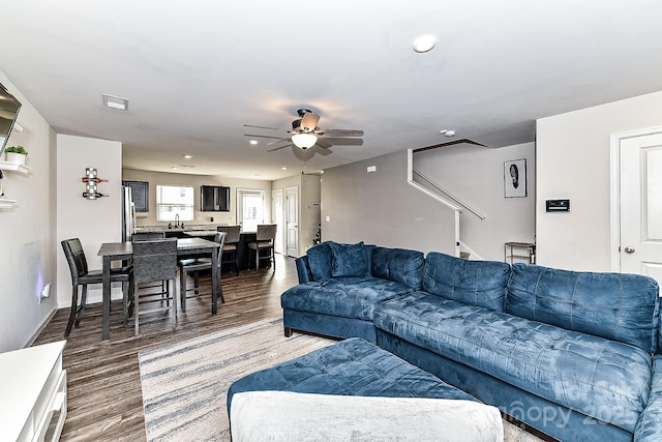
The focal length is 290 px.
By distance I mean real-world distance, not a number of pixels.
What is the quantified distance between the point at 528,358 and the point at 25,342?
13.9 feet

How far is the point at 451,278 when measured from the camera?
2762 millimetres

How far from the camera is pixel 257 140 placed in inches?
172

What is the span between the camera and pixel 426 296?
2.77m

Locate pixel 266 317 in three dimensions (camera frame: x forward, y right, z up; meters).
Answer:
(3.62, -0.80, -1.20)

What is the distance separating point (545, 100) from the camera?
2.96 m

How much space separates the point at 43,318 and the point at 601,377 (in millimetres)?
5069

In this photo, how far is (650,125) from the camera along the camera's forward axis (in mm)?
2824

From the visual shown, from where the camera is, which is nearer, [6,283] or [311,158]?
[6,283]

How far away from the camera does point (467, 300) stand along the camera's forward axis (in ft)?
8.49

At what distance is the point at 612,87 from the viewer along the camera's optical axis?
2.65 metres

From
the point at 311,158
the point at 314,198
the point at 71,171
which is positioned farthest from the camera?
the point at 314,198

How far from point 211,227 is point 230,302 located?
4.42 m

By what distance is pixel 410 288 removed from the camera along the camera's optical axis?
3.10 metres

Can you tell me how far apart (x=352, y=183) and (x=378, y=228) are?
4.03ft

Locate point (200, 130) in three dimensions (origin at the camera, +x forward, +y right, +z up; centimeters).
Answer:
(392, -176, 121)

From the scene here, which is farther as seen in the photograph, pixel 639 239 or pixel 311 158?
pixel 311 158

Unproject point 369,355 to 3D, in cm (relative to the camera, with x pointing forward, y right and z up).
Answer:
(175, 23, -81)

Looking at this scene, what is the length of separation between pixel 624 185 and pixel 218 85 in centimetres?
408

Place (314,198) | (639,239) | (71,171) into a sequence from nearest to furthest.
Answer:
1. (639,239)
2. (71,171)
3. (314,198)

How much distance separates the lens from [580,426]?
1.48 meters

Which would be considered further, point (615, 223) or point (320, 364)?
point (615, 223)

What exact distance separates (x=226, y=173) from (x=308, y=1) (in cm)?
695
